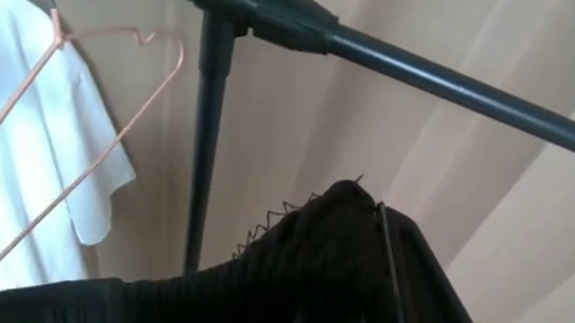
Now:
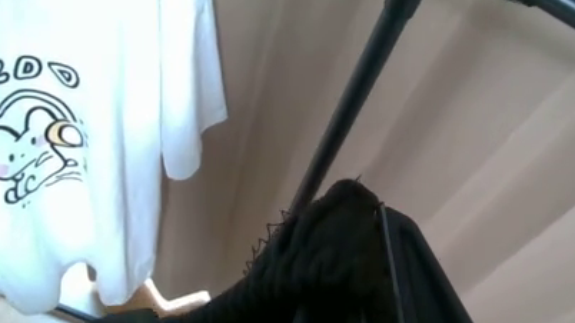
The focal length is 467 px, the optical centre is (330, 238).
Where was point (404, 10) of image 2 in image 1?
[218, 70]
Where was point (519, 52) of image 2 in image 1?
[394, 85]
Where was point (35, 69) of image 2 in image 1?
out of view
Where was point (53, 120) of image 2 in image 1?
out of view
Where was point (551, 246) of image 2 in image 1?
[473, 264]
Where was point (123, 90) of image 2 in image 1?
[13, 166]
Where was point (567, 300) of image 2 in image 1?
[504, 314]
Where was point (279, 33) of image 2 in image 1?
[172, 91]
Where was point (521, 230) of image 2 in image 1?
[441, 252]
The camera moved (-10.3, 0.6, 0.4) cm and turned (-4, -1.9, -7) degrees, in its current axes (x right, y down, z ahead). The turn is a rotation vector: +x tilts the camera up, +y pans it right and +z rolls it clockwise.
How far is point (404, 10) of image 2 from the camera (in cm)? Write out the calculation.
Match in image 1: (218, 70)
Lens distortion: small
Corrected for the turn = (218, 70) rotated by (4, 1.9, 7) degrees = (255, 22)
Shift in x = 255 - 404 = -149 px
Pixels from centre = 255 - 330 = -75 px
Depth = (focal length * move right - pixels from centre * move ahead) / shift = (467 * (-10.3) - (-75) * 0.4) / (-149) = (-4810.1 - (-30)) / (-149) = -4780.1 / (-149) = 32.1 cm
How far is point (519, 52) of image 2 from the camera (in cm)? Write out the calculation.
Match in image 1: (394, 85)
Lens distortion: small
Corrected for the turn = (394, 85) rotated by (4, 1.9, 7) degrees = (432, 57)
Shift in x = 432 - 519 = -87 px
Pixels from centre = 432 - 330 = 102 px
Depth = (focal length * move right - pixels from centre * move ahead) / shift = (467 * (-10.3) - 102 * 0.4) / (-87) = (-4810.1 - 40.8) / (-87) = -4850.9 / (-87) = 55.8 cm
